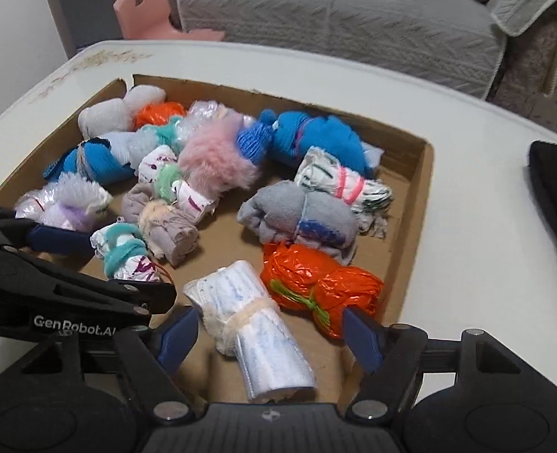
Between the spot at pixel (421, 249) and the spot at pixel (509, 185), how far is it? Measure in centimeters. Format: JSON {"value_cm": 13.9}
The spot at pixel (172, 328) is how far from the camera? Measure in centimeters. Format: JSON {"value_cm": 10.6}
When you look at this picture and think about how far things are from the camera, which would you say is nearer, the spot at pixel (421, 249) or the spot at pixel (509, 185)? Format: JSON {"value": "spot at pixel (421, 249)"}
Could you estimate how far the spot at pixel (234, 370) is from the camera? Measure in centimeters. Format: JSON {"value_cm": 18.5}
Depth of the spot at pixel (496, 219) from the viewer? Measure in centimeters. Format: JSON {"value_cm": 25.0}
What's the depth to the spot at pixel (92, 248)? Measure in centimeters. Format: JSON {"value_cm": 21.1}
